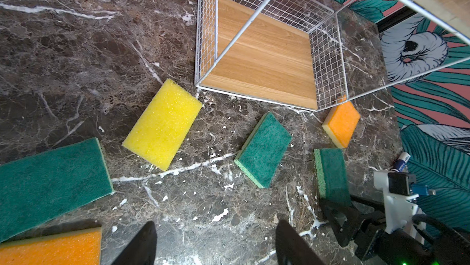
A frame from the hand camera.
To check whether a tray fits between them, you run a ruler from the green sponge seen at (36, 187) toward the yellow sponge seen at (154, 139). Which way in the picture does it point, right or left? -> right
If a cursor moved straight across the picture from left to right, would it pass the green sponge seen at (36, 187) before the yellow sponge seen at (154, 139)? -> yes
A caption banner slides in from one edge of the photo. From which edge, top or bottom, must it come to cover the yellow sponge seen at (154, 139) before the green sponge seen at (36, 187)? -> top
